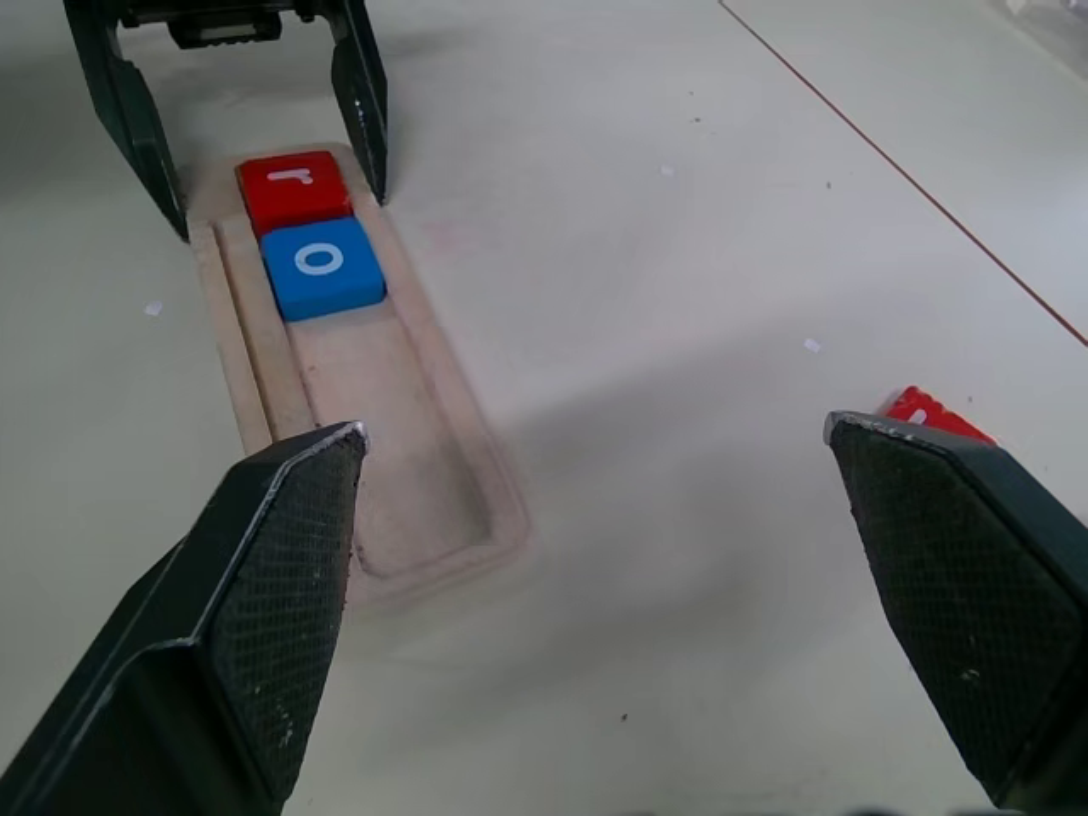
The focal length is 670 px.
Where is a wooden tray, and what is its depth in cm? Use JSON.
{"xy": [439, 514], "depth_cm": 17.7}
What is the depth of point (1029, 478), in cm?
7.0
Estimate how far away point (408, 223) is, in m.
0.235
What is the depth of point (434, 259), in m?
0.229
